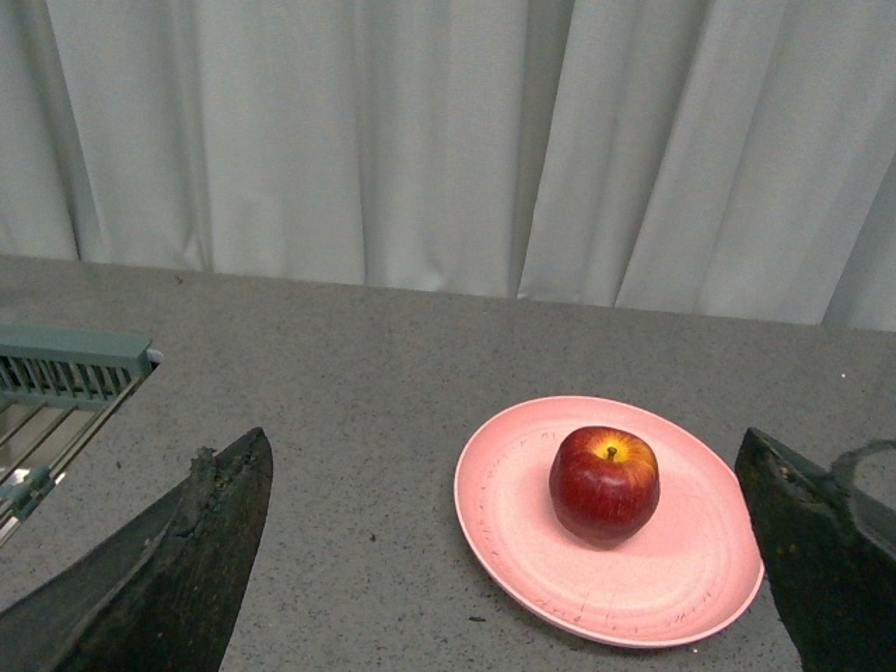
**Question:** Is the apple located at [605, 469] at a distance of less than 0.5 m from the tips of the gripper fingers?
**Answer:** Yes.

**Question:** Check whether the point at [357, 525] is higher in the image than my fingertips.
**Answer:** No.

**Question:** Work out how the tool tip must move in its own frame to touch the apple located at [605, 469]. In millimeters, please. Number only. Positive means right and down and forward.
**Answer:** (97, 194, 204)

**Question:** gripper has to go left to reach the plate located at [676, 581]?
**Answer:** No.

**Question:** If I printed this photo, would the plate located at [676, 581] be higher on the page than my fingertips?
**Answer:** No.

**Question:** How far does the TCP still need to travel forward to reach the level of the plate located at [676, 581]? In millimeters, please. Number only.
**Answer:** 173

